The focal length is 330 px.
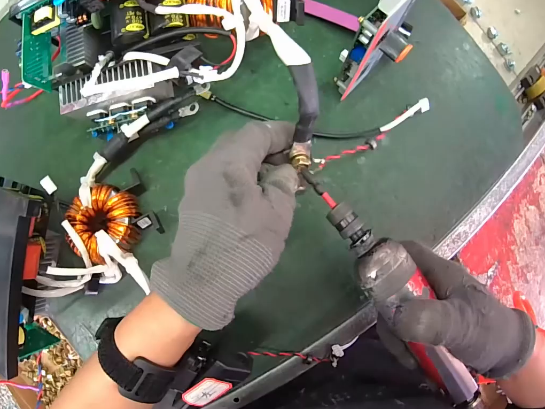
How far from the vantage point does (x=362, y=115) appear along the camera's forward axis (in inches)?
11.98

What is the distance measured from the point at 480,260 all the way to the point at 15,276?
0.439 metres

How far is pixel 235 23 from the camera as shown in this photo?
0.667ft

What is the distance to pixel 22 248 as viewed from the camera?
17.5cm

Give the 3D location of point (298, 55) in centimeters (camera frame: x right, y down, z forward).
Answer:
(1.9, -9.2, 18.9)

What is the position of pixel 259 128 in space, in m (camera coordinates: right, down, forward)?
(-0.007, -0.048, 0.207)

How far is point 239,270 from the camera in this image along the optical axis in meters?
0.171

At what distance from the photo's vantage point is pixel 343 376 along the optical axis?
0.996ft

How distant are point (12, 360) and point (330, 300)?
281mm

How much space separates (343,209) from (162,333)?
14.1 centimetres

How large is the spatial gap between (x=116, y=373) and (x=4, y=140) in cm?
33.0

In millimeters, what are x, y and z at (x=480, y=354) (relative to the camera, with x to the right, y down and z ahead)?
(140, 92, 166)

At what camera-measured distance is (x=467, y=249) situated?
315 millimetres

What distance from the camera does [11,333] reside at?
0.169 meters

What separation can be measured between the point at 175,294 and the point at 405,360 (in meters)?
0.176

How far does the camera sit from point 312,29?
0.309 meters

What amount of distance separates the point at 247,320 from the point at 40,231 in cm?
21.0

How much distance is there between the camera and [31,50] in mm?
190
